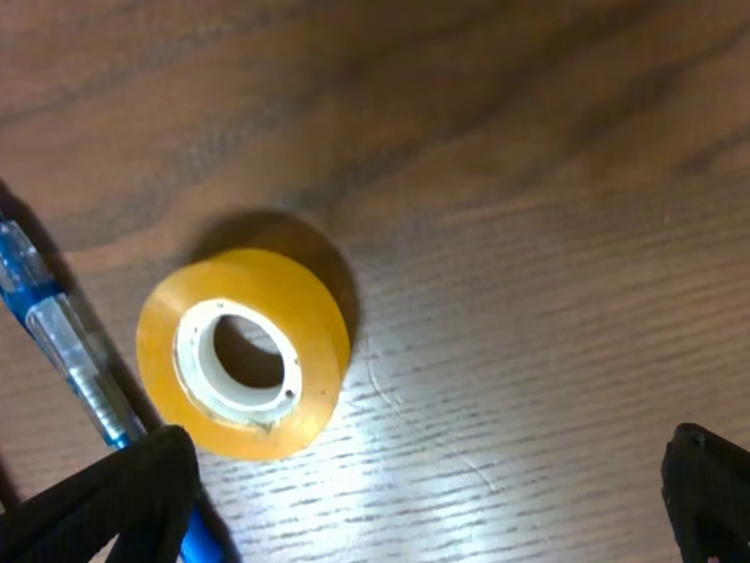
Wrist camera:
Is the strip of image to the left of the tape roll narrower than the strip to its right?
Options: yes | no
yes

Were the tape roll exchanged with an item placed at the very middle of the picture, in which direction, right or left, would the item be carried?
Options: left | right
left

